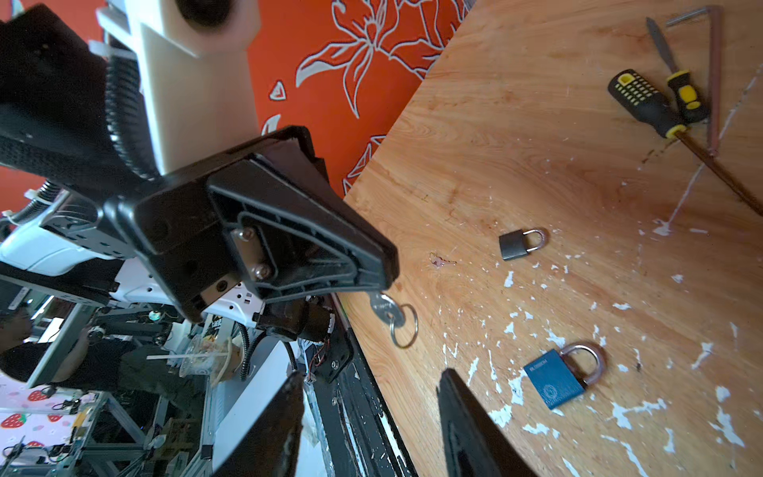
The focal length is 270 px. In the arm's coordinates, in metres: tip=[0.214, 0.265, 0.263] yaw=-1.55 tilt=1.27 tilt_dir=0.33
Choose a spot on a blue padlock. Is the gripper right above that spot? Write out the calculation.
Blue padlock: at (554, 381)
Going straight down, the gripper lands at: (566, 426)
Gap right in the image ~ 0.007 m, after correcting for the viewing angle (in raw pixels, the point is left of the landing spot)
Gap up in the image ~ 0.031 m
Image right, in the arm's axes = (cos(yaw), sin(yaw)) = (cos(-1.55), sin(-1.55)) = (0.021, -1.000)
Image up, in the arm's axes = (-sin(yaw), cos(yaw)) = (1.000, 0.021)
Move = gap right * image right + gap up * image up = 0.007 * (0.021, -1.000) + 0.031 * (1.000, 0.021) = (0.031, -0.006) m
Target = tip + move = (0.214, 0.265) + (0.031, -0.006) = (0.245, 0.259) m
Distance to move = sqrt(0.031**2 + (-0.006)**2) = 0.032 m
Lined up (within 0.02 m)? 0.032 >= 0.02, so no
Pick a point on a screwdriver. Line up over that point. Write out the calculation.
Screwdriver: at (629, 88)
Going straight down, the gripper lands at: (566, 426)
Gap right in the image ~ 0.185 m
Gap up in the image ~ 0.274 m
Image right, in the arm's axes = (cos(yaw), sin(yaw)) = (cos(-1.55), sin(-1.55)) = (0.021, -1.000)
Image up, in the arm's axes = (-sin(yaw), cos(yaw)) = (1.000, 0.021)
Move = gap right * image right + gap up * image up = 0.185 * (0.021, -1.000) + 0.274 * (1.000, 0.021) = (0.278, -0.179) m
Target = tip + move = (0.214, 0.265) + (0.278, -0.179) = (0.492, 0.086) m
Distance to move = sqrt(0.278**2 + (-0.179)**2) = 0.331 m
Already lined up (within 0.02 m)? 0.331 >= 0.02, so no
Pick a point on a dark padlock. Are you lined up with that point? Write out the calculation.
Dark padlock: at (512, 244)
Going straight down, the gripper lands at: (566, 426)
Gap right in the image ~ 0.016 m, after correcting for the viewing angle (in raw pixels, the point is left of the landing spot)
Gap up in the image ~ 0.172 m
Image right, in the arm's axes = (cos(yaw), sin(yaw)) = (cos(-1.55), sin(-1.55)) = (0.021, -1.000)
Image up, in the arm's axes = (-sin(yaw), cos(yaw)) = (1.000, 0.021)
Move = gap right * image right + gap up * image up = 0.016 * (0.021, -1.000) + 0.172 * (1.000, 0.021) = (0.172, -0.012) m
Target = tip + move = (0.214, 0.265) + (0.172, -0.012) = (0.386, 0.253) m
Distance to move = sqrt(0.172**2 + (-0.012)**2) = 0.172 m
Lined up (within 0.02 m)? 0.172 >= 0.02, so no
